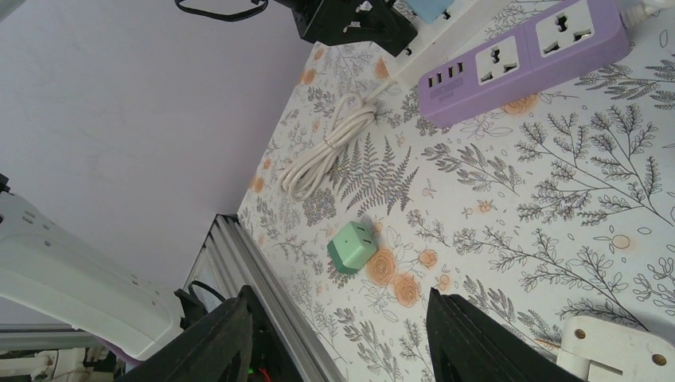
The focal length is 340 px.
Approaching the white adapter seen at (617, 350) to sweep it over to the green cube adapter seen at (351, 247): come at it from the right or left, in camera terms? right
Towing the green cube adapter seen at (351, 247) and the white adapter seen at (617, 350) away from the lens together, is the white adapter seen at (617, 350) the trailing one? yes
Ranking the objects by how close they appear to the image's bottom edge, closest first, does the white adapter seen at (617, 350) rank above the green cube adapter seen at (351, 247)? yes
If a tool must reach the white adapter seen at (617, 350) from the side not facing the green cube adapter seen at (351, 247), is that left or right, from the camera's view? right
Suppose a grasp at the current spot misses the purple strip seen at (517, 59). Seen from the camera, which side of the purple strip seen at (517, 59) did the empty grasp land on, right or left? left
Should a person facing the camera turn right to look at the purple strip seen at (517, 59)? no
